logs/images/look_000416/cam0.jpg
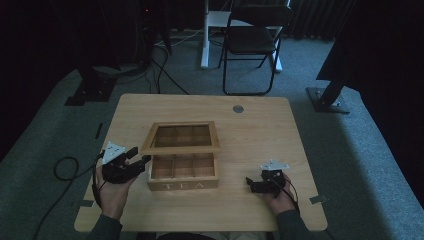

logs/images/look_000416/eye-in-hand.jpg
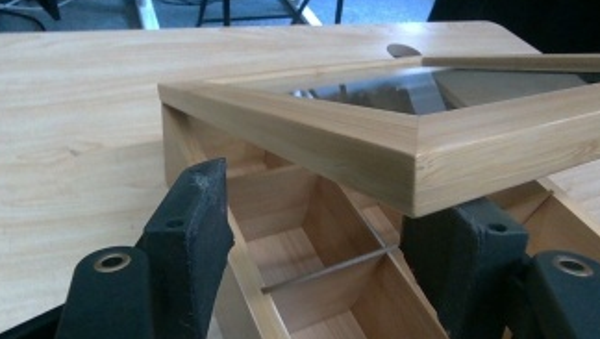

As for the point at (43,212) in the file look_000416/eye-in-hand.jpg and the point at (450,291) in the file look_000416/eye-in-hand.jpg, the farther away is the point at (43,212) in the file look_000416/eye-in-hand.jpg.
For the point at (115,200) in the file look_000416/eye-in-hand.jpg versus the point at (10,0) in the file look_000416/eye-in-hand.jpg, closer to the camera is the point at (115,200) in the file look_000416/eye-in-hand.jpg.
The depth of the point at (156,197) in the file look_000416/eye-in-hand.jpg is 29.6 cm.
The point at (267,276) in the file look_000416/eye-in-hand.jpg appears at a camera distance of 26.2 cm.
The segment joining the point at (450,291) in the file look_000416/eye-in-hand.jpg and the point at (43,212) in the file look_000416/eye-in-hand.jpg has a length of 28.0 cm.
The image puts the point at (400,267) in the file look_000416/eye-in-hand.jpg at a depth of 20.2 cm.
